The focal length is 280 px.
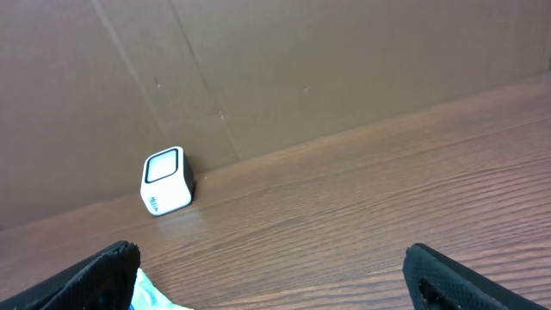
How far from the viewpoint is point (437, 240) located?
29.5 centimetres

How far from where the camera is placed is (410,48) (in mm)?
541

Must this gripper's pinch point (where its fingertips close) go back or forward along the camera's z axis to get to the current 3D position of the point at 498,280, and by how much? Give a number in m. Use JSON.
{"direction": "forward", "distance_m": 0.146}

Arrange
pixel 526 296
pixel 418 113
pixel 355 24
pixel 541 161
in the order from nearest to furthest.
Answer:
pixel 526 296
pixel 541 161
pixel 355 24
pixel 418 113

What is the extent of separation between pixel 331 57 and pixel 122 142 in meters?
0.515

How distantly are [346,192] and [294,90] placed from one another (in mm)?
262

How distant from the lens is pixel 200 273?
1.217ft

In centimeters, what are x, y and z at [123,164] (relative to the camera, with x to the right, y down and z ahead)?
(-37.2, 2.5, 69.2)

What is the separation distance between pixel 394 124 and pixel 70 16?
0.683 meters

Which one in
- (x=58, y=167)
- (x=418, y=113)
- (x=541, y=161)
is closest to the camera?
(x=541, y=161)

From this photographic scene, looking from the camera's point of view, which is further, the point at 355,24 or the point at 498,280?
the point at 355,24

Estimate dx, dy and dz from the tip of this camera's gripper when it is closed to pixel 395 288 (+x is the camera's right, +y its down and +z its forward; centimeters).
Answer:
(11.7, 9.4, 16.9)

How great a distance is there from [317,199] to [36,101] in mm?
669

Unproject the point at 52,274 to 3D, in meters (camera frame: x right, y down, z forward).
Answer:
(-0.394, 0.215, 0.494)

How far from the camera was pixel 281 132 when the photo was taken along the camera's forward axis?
63.0 centimetres

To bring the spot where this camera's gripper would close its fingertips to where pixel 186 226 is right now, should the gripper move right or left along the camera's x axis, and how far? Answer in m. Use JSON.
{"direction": "left", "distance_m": 0.150}

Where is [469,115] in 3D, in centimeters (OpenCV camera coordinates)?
(35.5, -6.9, 49.9)

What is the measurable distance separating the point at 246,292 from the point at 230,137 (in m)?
0.385

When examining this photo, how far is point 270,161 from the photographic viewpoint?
23.85 inches

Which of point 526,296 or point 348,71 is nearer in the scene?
point 526,296

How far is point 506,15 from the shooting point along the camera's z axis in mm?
510

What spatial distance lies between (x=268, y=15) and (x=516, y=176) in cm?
46.3

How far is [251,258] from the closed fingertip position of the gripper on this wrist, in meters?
0.289

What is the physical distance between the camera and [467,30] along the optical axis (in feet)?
1.715

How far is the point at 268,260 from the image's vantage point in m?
0.352

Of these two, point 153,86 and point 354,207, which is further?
point 153,86

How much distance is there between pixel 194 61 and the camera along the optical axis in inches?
22.56
